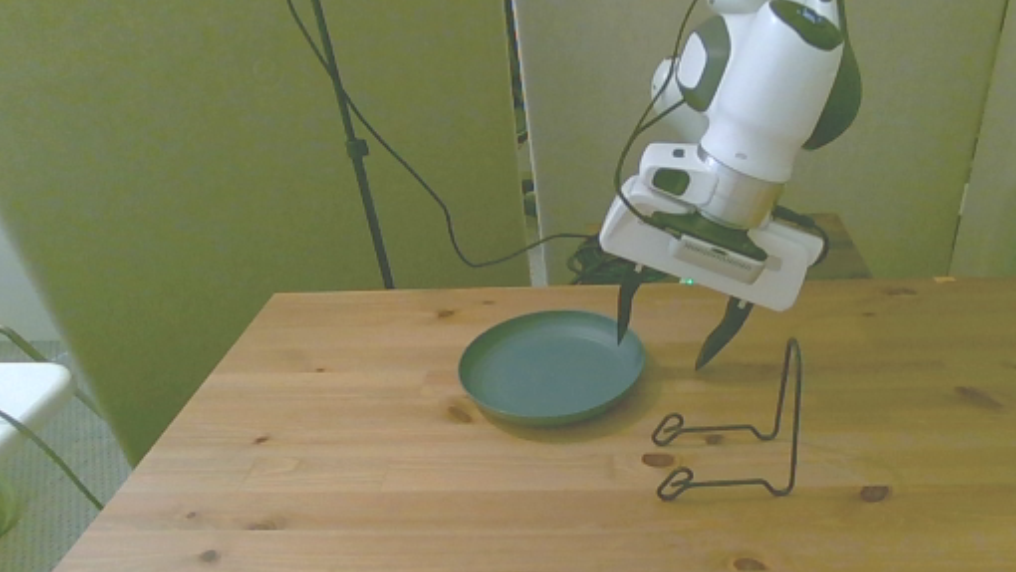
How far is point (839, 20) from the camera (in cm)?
75.6
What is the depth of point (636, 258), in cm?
73.4
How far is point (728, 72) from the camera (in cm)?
65.2
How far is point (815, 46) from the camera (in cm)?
60.6
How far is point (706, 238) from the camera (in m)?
0.719
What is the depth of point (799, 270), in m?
0.725
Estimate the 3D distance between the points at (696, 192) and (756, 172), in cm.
5.4
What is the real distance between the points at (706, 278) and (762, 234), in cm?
6.7
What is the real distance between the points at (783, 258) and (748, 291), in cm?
4.8
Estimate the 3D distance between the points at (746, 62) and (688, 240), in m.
0.166
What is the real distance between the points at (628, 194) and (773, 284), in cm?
16.5
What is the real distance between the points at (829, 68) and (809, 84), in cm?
2.1
